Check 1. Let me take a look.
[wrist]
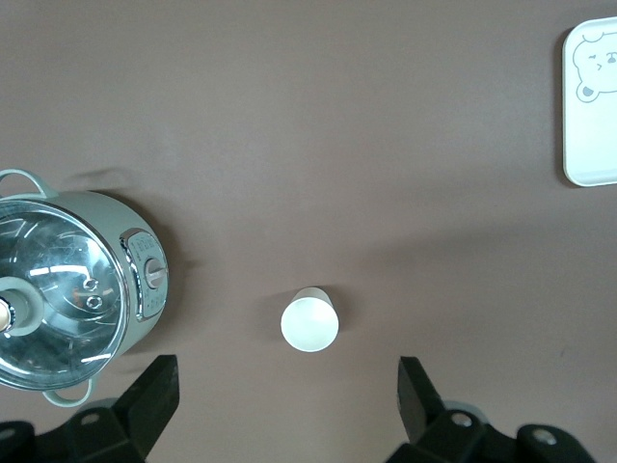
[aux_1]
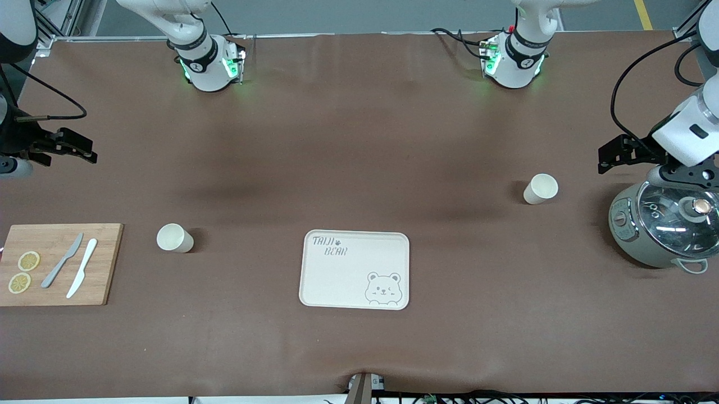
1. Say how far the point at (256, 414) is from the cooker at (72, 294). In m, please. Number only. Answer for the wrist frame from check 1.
0.336
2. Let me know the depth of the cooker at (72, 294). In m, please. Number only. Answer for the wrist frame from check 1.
0.512
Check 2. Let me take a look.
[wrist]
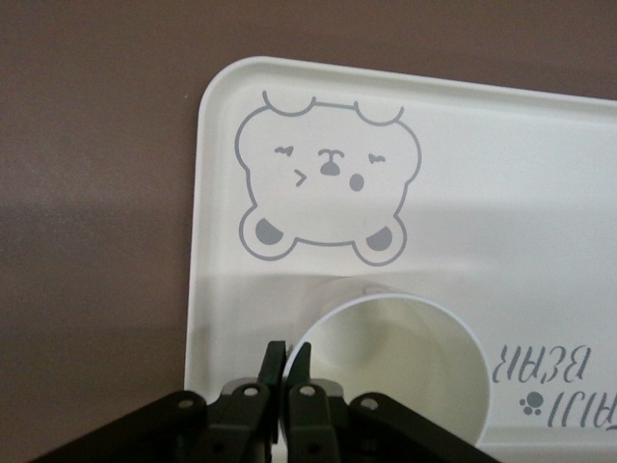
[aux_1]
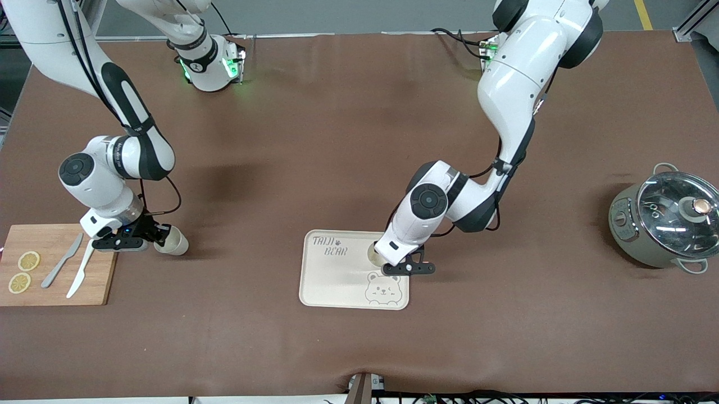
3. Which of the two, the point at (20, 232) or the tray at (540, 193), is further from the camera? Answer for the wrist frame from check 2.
tray at (540, 193)
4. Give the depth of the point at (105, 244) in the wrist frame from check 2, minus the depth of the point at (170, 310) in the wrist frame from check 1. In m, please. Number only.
-0.394
